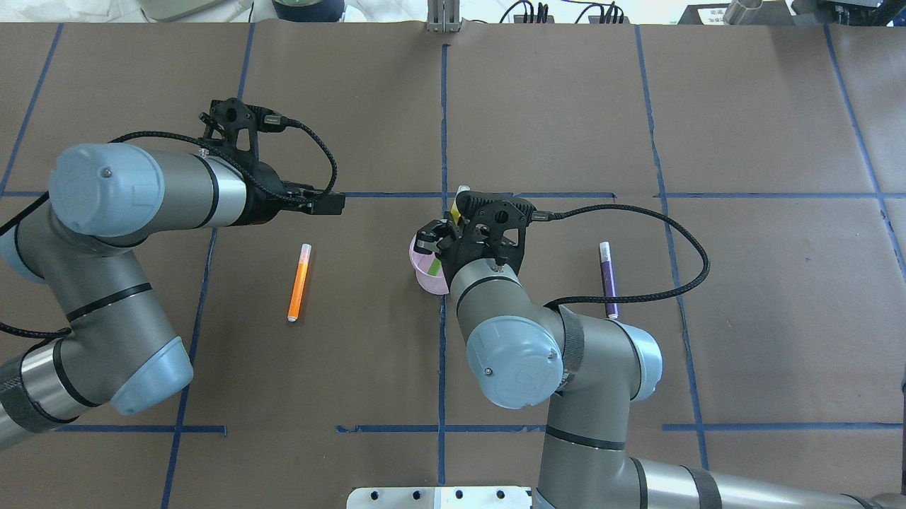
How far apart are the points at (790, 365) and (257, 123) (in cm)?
85.6
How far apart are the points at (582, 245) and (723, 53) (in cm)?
54.1
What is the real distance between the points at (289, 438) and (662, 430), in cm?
56.8
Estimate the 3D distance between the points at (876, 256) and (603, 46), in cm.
63.0
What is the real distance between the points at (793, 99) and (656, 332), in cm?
57.6
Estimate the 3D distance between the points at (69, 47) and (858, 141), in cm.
157.5
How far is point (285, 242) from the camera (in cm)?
86.1
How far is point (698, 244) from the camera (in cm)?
86.1
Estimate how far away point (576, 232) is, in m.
0.877
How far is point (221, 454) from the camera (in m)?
0.739
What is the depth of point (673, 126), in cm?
95.1
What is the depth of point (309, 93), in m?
0.974
